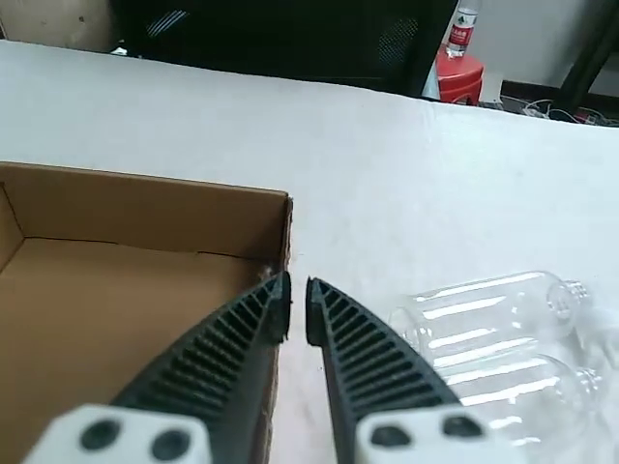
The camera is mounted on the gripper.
Question: depth check: the surface at [54, 386] vs the surface at [162, 446], which is farther
Answer: the surface at [54, 386]

Question: Which of the surface at [350, 150] or the surface at [407, 377] is the shorter distance from the camera?
Answer: the surface at [407, 377]

Question: From this vantage point, how far off is the surface at [539, 362] in cm?
Answer: 23.8 centimetres

